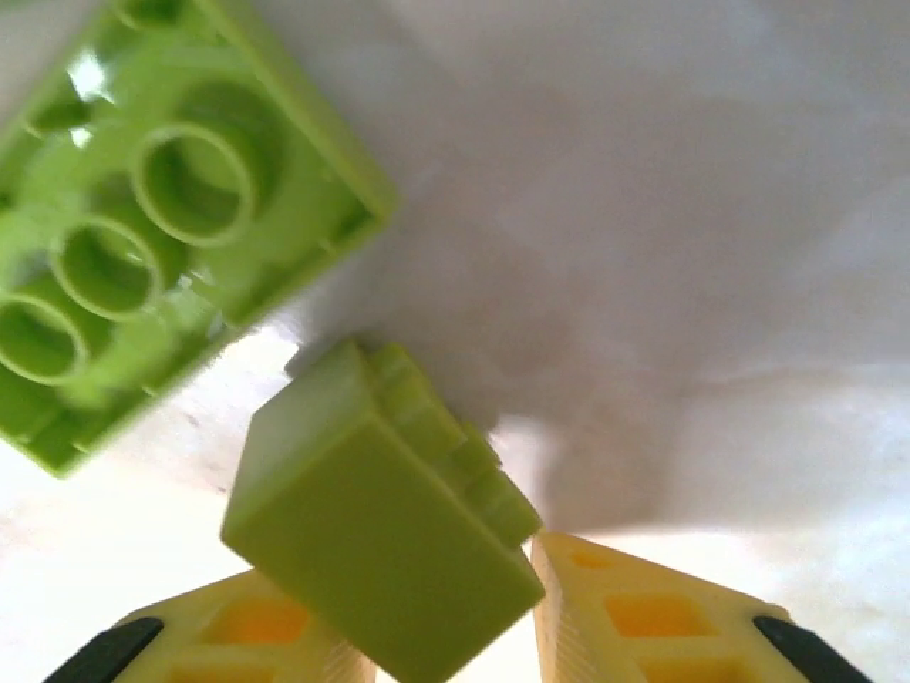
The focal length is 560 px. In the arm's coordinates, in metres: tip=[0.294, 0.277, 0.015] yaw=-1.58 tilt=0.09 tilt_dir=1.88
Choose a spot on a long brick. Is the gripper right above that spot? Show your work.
Long brick: at (157, 215)
Going straight down, the gripper lands at: (461, 530)
Gap right in the image ≈ -0.033 m
Gap up in the image ≈ 0.059 m
Image right, in the arm's axes = (cos(yaw), sin(yaw)) = (cos(-1.58), sin(-1.58)) = (-0.009, -1.000)
Image up, in the arm's axes = (-sin(yaw), cos(yaw)) = (1.000, -0.009)
Move = gap right × image right + gap up × image up = -0.033 × (-0.009, -1.000) + 0.059 × (1.000, -0.009) = (0.059, 0.032) m
Goal = tip + move = (0.294, 0.277) + (0.059, 0.032) = (0.353, 0.309) m
Distance to move = √(0.059² + 0.032²) = 0.067 m
Lined up (within 0.02 m)? 0.067 ≥ 0.02, so no
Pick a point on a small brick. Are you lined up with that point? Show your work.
Small brick: at (377, 525)
Going straight down, the gripper lands at: (461, 530)
Gap right in the image ≈ -0.006 m
Gap up in the image ≈ 0.032 m
Image right, in the arm's axes = (cos(yaw), sin(yaw)) = (cos(-1.58), sin(-1.58)) = (-0.009, -1.000)
Image up, in the arm's axes = (-sin(yaw), cos(yaw)) = (1.000, -0.009)
Move = gap right × image right + gap up × image up = -0.006 × (-0.009, -1.000) + 0.032 × (1.000, -0.009) = (0.032, 0.006) m
Goal = tip + move = (0.294, 0.277) + (0.032, 0.006) = (0.326, 0.283) m
Distance to move = √(0.032² + 0.006²) = 0.033 m
Lined up (within 0.02 m)? 0.033 ≥ 0.02, so no
